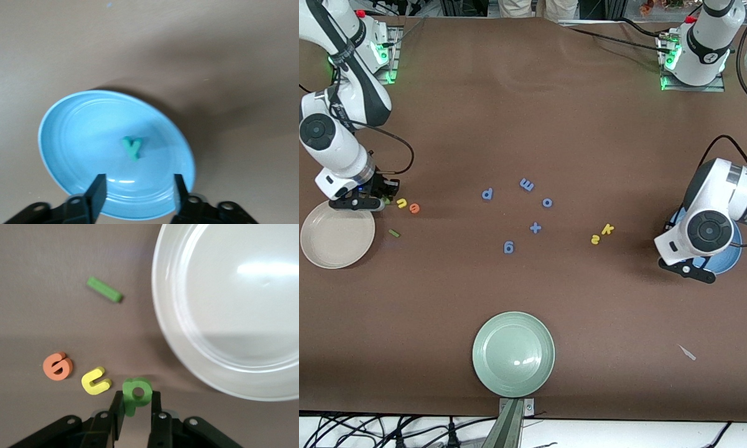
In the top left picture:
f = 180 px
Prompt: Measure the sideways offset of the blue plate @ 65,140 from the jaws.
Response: Left 102 mm.

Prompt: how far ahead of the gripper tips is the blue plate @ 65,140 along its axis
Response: Roughly 75 mm.

